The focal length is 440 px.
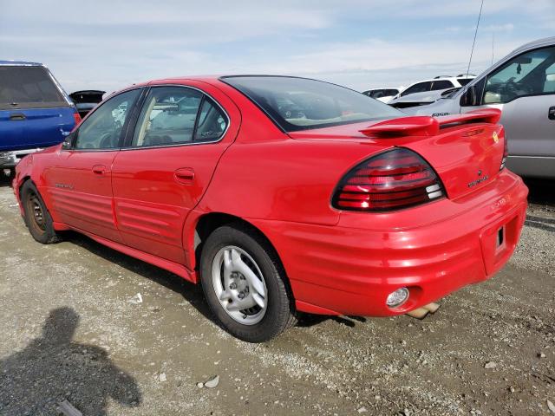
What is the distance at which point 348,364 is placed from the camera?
2260mm

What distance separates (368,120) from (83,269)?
265cm

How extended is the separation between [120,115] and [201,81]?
0.92 meters

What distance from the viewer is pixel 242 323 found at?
2.48 meters

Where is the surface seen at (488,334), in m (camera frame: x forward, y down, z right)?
(2.46, 0.71, 1.18)

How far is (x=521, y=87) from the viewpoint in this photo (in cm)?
471

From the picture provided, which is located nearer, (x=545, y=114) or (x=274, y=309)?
(x=274, y=309)

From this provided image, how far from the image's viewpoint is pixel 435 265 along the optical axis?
188 cm

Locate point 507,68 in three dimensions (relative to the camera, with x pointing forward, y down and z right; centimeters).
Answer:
(477, -151, 250)

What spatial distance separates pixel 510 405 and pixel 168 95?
257 centimetres

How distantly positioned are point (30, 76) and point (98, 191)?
5.30 m

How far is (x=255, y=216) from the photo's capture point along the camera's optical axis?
216 centimetres

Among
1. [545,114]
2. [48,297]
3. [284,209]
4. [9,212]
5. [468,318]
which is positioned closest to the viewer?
[284,209]

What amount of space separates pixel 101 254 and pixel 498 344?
3305 millimetres

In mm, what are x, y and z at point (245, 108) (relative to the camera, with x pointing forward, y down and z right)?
(2410, -545, -174)

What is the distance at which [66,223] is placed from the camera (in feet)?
12.8

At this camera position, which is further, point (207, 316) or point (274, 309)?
point (207, 316)

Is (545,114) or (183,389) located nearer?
(183,389)

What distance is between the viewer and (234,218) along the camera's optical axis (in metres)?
2.37

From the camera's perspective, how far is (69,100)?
7.33 m

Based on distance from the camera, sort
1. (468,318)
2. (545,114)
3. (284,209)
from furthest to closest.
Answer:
1. (545,114)
2. (468,318)
3. (284,209)

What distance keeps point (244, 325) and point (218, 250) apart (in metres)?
0.45

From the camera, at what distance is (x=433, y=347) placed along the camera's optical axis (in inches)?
92.7
